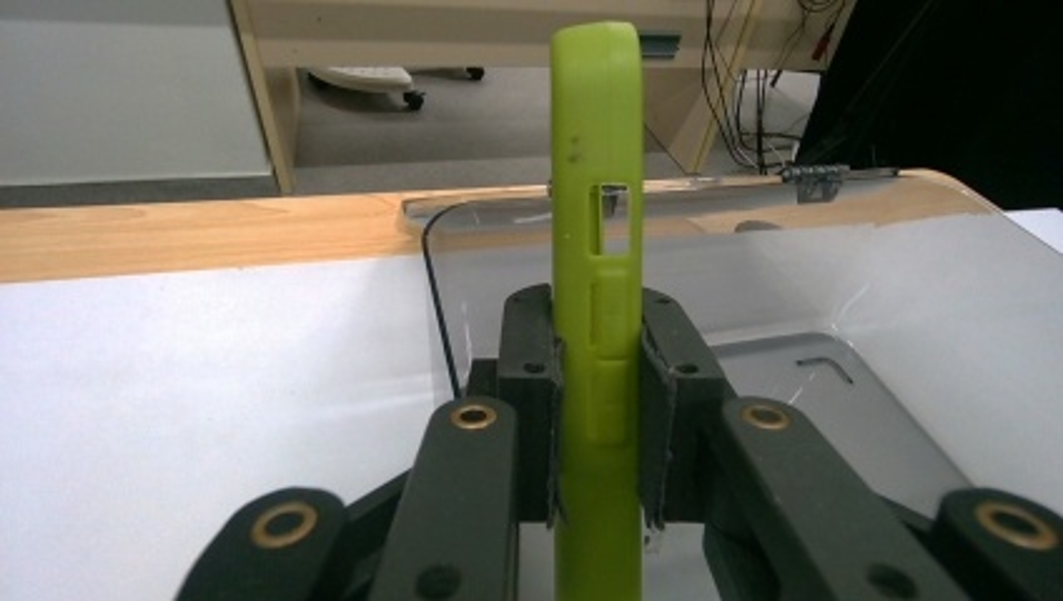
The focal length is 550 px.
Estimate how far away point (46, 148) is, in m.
1.182
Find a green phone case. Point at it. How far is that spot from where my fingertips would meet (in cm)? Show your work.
Where the fingertips would meet: at (579, 336), depth ≈ 11.4 cm
Green phone case: at (600, 311), depth ≈ 9.2 cm
Ahead = object depth − fingertip depth = 9.2 − 11.4 = -2.2 cm
Right of the fingertips ≈ 0.2 cm
Down from the fingertips ≈ -0.5 cm
Distance = √(ahead² + right² + down²) = √((-2.2)² + 0.2² + (-0.5)²) = 2.3 cm
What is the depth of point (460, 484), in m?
0.061
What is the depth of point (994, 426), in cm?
22.9
